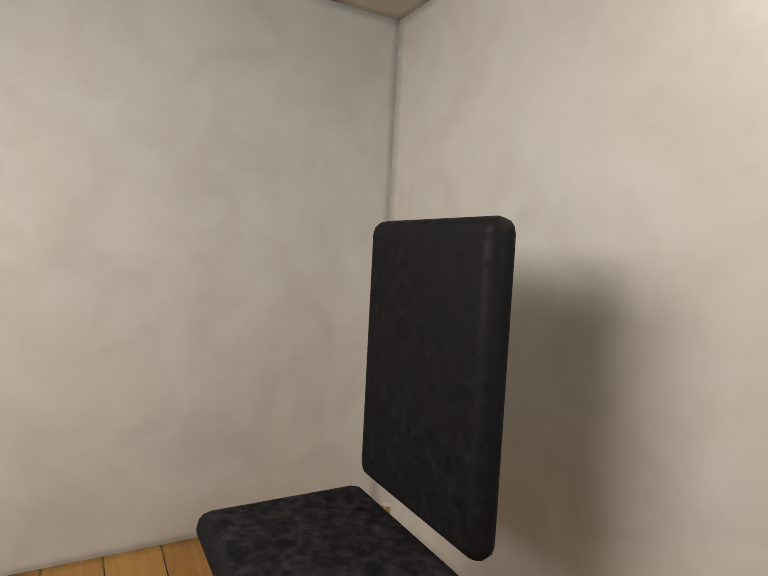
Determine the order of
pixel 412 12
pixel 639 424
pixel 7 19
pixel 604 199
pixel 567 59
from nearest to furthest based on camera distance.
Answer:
pixel 639 424 < pixel 604 199 < pixel 567 59 < pixel 7 19 < pixel 412 12

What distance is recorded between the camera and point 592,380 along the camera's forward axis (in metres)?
1.823

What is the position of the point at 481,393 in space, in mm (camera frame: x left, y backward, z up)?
(-258, -1440, -279)

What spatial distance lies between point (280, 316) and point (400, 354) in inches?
45.34

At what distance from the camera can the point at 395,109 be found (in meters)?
2.993

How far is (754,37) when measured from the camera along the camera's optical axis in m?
1.399

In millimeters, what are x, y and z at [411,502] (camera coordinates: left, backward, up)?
(-87, -1717, -676)

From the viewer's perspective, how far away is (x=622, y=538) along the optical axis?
5.626ft

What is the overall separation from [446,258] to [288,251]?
1376 millimetres

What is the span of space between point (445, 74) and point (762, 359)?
1.826 m

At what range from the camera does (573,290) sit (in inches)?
74.75

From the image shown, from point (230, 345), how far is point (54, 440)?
0.827 m

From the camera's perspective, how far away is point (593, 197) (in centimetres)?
183.0

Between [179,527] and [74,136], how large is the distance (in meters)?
1.843

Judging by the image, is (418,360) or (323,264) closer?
(418,360)

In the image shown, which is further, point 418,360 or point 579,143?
point 579,143

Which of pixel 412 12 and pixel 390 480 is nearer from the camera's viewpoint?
pixel 390 480

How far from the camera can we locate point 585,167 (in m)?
1.861

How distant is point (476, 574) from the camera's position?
2.334 metres

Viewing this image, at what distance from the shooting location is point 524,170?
2.117 meters

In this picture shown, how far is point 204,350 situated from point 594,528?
1821 mm

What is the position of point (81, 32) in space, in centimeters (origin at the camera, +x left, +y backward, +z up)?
(125.5, -225.9, 106.0)

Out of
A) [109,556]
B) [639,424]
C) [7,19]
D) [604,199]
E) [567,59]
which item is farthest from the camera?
[109,556]
